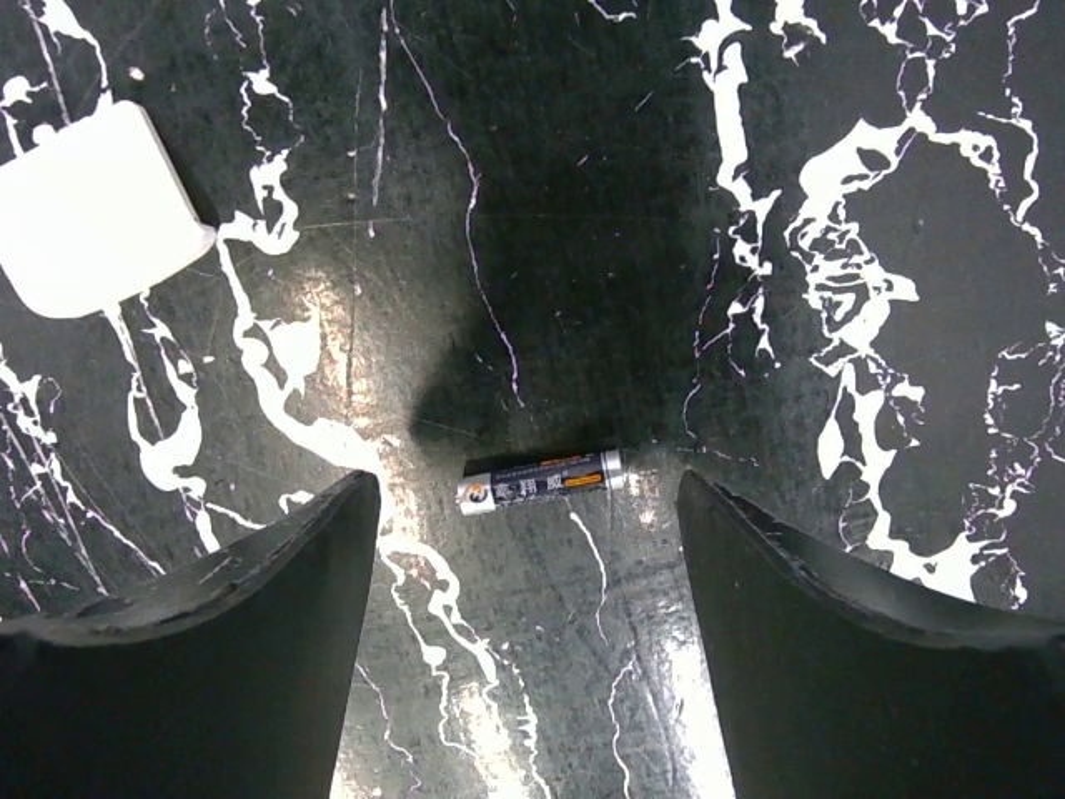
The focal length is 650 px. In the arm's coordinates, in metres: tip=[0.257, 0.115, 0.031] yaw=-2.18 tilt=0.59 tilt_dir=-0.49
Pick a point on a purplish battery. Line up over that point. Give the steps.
Purplish battery: at (483, 491)
Spot straight below the gripper: (536, 466)
Gap right in the picture ≈ -0.013 m
Gap up in the picture ≈ -0.006 m
Picture right, in the arm's axes = (cos(yaw), sin(yaw)) = (cos(-2.18), sin(-2.18)) = (-0.572, -0.820)
Picture up, in the arm's axes = (-sin(yaw), cos(yaw)) = (0.820, -0.572)
Move = gap right × picture right + gap up × picture up = -0.013 × (-0.572, -0.820) + (-0.006) × (0.820, -0.572) = (0.003, 0.014) m
Target = tip + move = (0.257, 0.115) + (0.003, 0.014) = (0.260, 0.129) m
Distance to move = √(0.003² + 0.014²) = 0.014 m
Lined up to begin with (within 0.02 m)? 0.014 < 0.02, so yes
